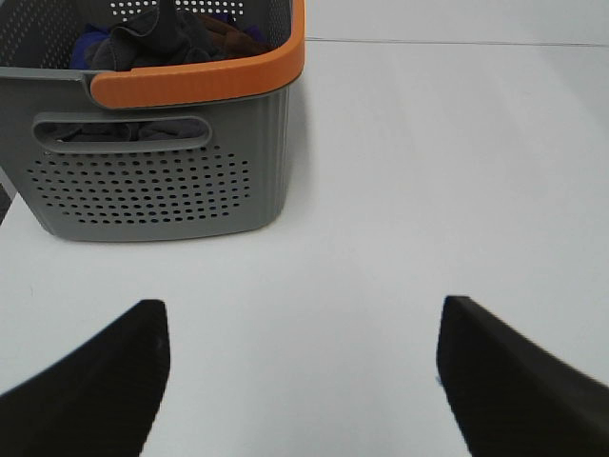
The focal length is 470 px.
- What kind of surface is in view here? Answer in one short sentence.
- It is a plain, smooth white tabletop.
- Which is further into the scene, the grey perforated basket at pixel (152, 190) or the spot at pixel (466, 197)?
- The spot at pixel (466, 197).
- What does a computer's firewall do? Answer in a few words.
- Blocks unwanted network traffic
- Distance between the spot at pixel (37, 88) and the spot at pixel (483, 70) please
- 57.7 centimeters.
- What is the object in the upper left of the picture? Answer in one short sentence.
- It is a plastic laundry basket with fabric items inside.
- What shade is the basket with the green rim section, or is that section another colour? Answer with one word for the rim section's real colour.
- Orange
